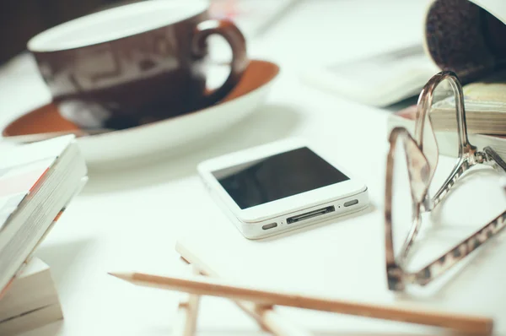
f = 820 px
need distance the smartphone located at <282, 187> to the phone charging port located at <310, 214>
~2.2 cm.
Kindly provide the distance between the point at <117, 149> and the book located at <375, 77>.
~15.9 cm.
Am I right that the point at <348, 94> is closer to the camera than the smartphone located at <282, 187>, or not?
No.
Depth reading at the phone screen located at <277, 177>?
~36.9 cm.
